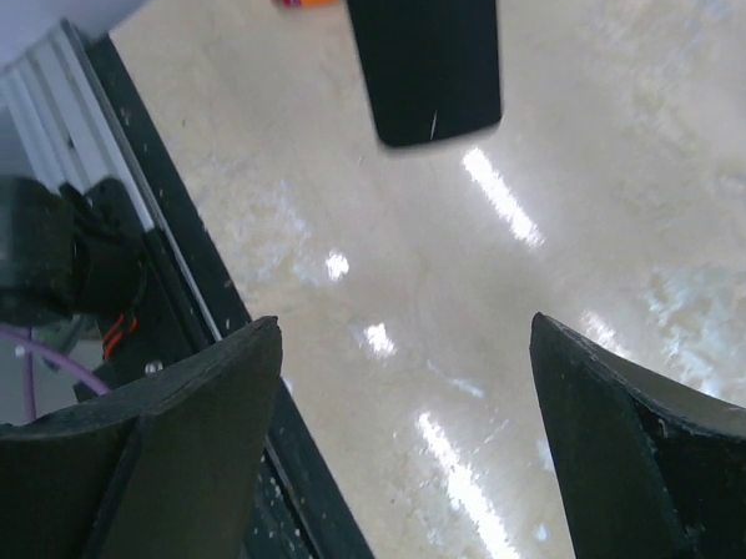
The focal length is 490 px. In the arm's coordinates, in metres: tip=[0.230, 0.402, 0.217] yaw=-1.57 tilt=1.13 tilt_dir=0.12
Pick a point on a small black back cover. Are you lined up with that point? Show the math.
Small black back cover: at (422, 15)
Spot straight below the gripper: (480, 359)
Gap right in the picture ≈ 0.016 m, ignoring height (the point only appears left of the landing spot because of the viewpoint)
Gap up in the picture ≈ 0.071 m
Picture right, in the arm's axes = (cos(yaw), sin(yaw)) = (cos(-1.57), sin(-1.57)) = (0.001, -1.000)
Picture up, in the arm's axes = (-sin(yaw), cos(yaw)) = (1.000, 0.001)
Move = gap right × picture right + gap up × picture up = 0.016 × (0.001, -1.000) + 0.071 × (1.000, 0.001) = (0.071, -0.016) m
Goal = tip + move = (0.230, 0.402) + (0.071, -0.016) = (0.301, 0.386) m
Distance to move = √(0.071² + (-0.016)²) = 0.073 m
Lined up (within 0.02 m)? 0.073 ≥ 0.02, so no
